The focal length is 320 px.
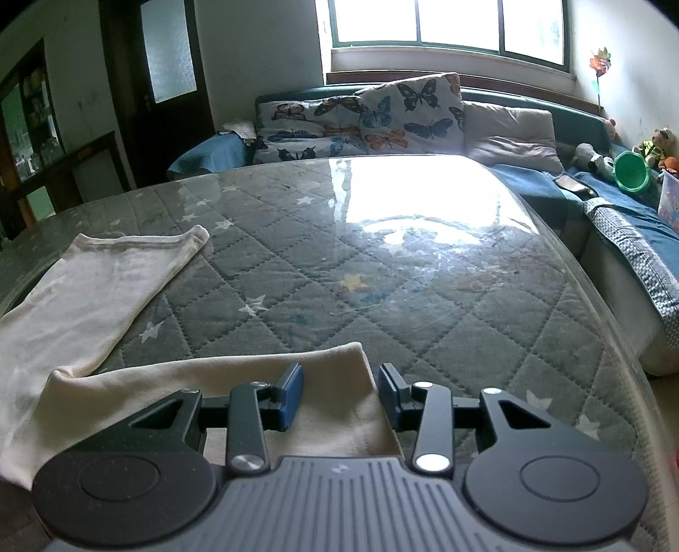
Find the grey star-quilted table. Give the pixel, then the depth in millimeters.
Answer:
(382, 272), 252 millimeters

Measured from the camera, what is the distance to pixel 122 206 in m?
0.476

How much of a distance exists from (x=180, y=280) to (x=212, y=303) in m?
0.058

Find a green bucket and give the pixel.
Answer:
[632,170]

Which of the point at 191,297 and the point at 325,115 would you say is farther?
the point at 325,115

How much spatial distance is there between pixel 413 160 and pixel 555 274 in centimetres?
31.6

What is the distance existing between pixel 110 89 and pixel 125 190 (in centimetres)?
90.6

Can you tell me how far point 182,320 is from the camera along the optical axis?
228 mm

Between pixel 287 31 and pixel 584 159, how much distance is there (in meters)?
1.938

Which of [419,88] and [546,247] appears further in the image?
[419,88]

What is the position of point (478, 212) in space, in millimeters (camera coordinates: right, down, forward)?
(156, -93, 324)

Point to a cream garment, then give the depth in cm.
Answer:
[98,297], 25.8 cm

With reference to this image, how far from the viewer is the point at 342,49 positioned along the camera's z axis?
1886 mm

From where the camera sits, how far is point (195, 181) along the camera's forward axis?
1.645ft

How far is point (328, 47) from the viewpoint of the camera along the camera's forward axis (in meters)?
1.731

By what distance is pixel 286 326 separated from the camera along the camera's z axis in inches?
8.48

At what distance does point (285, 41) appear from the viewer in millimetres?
1452

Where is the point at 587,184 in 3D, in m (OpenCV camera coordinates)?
(1.282, -0.572, 1.183)

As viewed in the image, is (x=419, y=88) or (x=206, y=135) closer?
(x=419, y=88)

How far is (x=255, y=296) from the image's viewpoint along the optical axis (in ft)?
0.799
